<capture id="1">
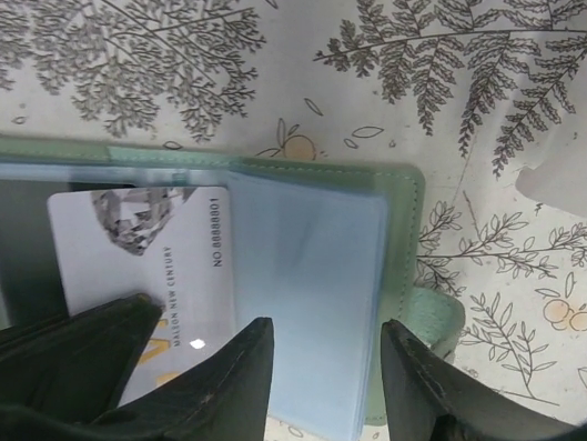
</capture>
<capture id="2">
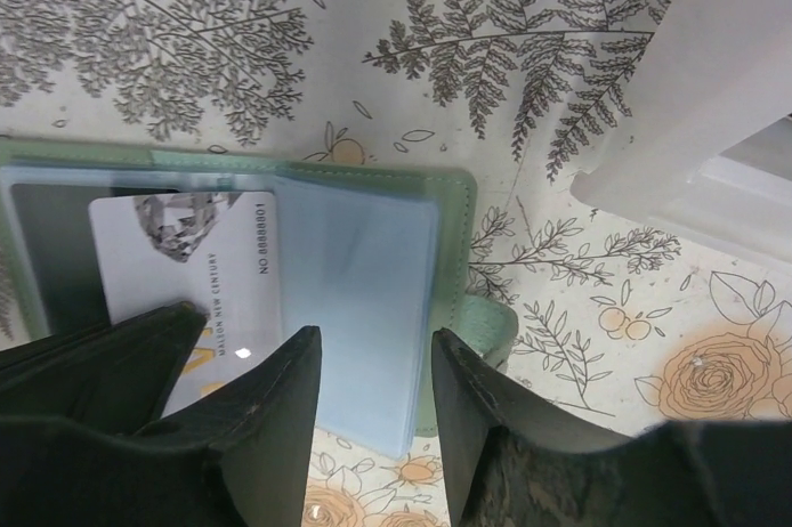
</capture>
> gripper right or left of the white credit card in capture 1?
right
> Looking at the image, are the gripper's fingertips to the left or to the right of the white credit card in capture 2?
right
